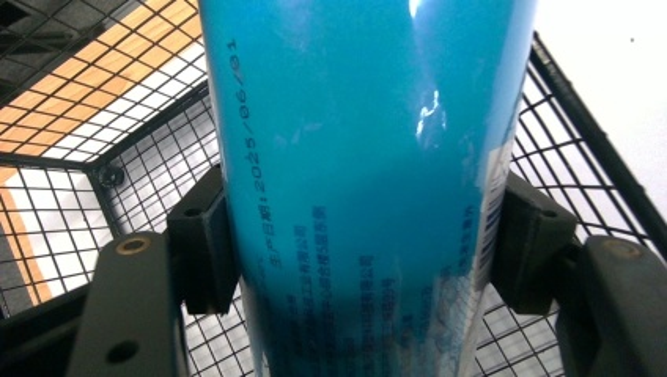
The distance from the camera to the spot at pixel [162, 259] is 0.067 m.
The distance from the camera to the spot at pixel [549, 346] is 0.156 m.
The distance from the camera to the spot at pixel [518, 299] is 0.081 m.
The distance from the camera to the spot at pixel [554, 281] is 0.078 m.
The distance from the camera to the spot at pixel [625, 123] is 0.157 m.
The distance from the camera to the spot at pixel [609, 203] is 0.157 m.
